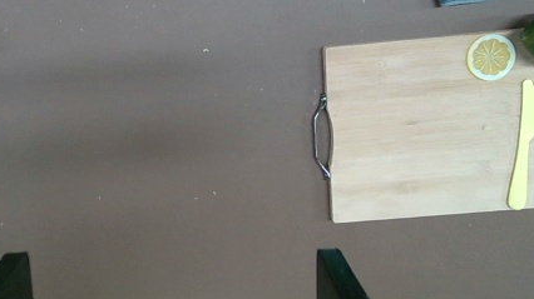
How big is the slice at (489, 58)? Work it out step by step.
Actual span ≈ 5.8 cm
Edge pixels: (473, 74), (508, 40)
Span in pixels = √((508 − 473)² + (74 − 40)²) = 49 px
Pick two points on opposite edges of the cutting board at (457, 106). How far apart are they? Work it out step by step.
Actual span ≈ 23.6 cm
Edge pixels: (453, 36), (465, 212)
Span in pixels = √((465 − 453)² + (212 − 36)²) = 176 px
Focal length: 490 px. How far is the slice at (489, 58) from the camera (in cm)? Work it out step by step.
Depth = focal length × actual span ÷ span in pixels = 490 × 5.8 ÷ 49 = 58.0 cm
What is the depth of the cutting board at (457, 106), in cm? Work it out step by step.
Depth = focal length × actual span ÷ span in pixels = 490 × 23.6 ÷ 176 = 65.7 cm
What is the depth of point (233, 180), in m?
0.65
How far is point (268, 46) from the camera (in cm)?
61.1
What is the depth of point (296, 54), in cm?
61.2
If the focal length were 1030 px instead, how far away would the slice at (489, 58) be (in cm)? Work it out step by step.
Depth = focal length × actual span ÷ span in pixels = 1030 × 5.8 ÷ 49 = 121.9 cm
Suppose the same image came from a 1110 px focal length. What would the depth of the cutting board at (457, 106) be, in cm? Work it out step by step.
Depth = focal length × actual span ÷ span in pixels = 1110 × 23.6 ÷ 176 = 148.8 cm
